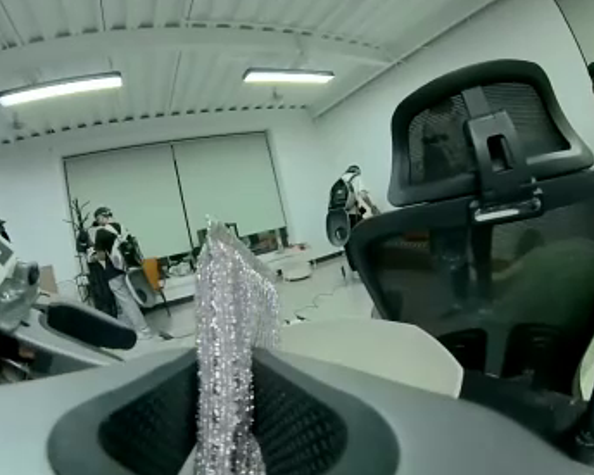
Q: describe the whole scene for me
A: it's a bright white room with a ridged ceiling, two long lights and a large window covered by pale blinds. a shiny silver piece of material sticks up between the dark gripper parts in front, with a black mesh chair on the right. two people in caps carrying equipment are standing further back.
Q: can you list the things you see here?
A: there's a sparkly silver item up close, a black mesh office chair, two people wearing gear, a big window with blinds down, ceiling lights and some cables on the floor.
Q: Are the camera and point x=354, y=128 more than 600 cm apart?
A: Nope
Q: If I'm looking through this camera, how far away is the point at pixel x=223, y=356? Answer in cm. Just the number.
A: 9
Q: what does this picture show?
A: a wide-angle view from a gripper with a glittery silver item in front of it, in a white room with an office chair and two people in the background.
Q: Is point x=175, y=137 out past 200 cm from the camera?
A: Yep
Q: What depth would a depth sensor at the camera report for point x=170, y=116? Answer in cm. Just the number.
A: 354
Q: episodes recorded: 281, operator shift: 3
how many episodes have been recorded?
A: 281 episodes have been recorded.
